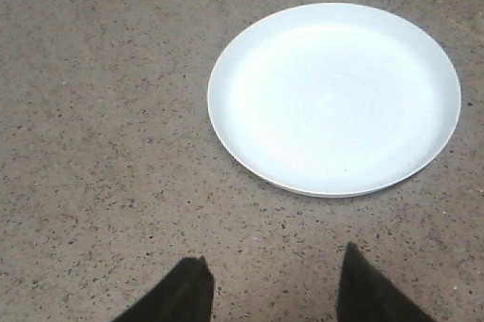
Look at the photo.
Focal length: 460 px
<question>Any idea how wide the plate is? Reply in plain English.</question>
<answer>Around 18.2 centimeters, I'd say.</answer>
